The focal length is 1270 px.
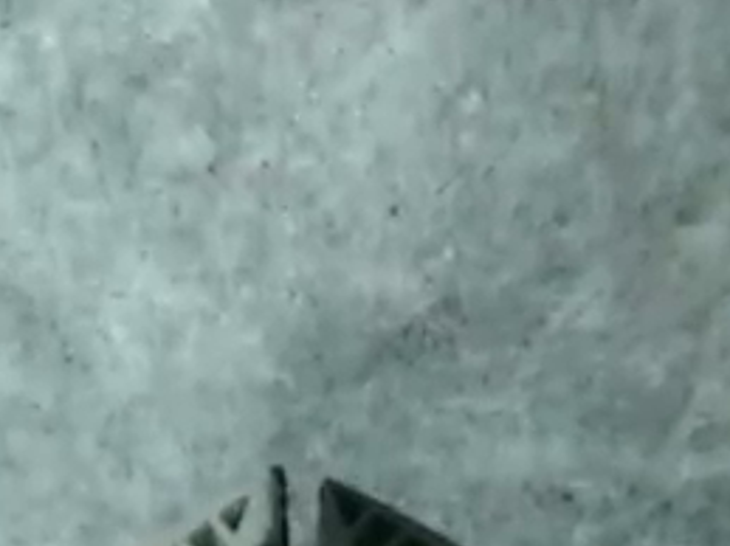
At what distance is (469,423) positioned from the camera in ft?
0.417

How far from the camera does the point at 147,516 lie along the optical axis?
12.7 cm

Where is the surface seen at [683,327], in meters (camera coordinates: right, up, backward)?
(0.032, -0.006, -0.127)

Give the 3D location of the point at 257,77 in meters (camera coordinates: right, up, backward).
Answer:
(-0.010, 0.019, -0.125)

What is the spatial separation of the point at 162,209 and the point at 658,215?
4.9 centimetres

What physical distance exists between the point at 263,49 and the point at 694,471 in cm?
6.0

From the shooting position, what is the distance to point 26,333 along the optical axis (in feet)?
0.415

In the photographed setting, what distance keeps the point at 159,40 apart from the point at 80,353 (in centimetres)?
3.1

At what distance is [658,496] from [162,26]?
6.8cm

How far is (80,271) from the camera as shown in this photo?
0.126 meters

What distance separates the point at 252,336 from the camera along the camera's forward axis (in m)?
0.127

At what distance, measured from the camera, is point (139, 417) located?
12.7 centimetres

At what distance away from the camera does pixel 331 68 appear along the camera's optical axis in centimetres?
12.5

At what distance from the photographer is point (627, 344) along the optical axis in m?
0.127

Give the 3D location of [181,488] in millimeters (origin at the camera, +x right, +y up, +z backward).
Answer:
(-18, -22, -127)

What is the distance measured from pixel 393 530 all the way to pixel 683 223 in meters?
0.043

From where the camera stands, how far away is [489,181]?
0.126 meters
